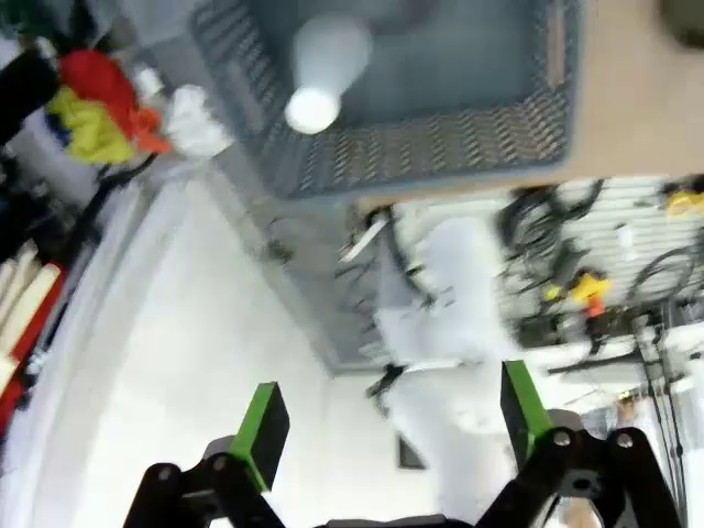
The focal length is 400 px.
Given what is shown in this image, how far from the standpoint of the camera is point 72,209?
1.931 meters

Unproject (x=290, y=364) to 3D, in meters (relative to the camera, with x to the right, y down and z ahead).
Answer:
(-0.351, 0.515, 2.132)

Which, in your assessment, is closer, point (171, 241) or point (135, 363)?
point (135, 363)

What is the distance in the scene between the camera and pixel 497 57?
0.373 m

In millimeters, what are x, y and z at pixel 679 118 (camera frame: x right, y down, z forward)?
(435, -204, 379)

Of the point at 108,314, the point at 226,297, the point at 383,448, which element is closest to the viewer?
the point at 108,314

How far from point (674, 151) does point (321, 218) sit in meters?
1.559

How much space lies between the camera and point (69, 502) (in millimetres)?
886

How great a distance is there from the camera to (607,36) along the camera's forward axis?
12.80 inches

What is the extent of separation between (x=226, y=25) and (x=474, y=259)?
0.580 meters

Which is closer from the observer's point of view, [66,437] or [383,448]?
[66,437]

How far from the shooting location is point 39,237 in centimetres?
173.5

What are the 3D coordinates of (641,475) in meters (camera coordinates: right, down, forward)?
(0.069, 0.049, 0.069)

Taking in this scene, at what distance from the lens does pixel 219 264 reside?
1.718 metres

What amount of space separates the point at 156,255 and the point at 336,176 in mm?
1276

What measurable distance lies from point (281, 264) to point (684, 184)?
6.143 feet

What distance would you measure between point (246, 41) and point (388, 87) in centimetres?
16.5

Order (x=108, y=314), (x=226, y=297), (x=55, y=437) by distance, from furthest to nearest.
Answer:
1. (x=226, y=297)
2. (x=108, y=314)
3. (x=55, y=437)

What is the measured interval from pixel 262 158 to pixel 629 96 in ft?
1.463

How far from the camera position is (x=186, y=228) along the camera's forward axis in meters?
1.537

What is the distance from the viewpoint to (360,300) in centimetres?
233.0

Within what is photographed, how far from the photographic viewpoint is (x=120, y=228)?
1580 mm
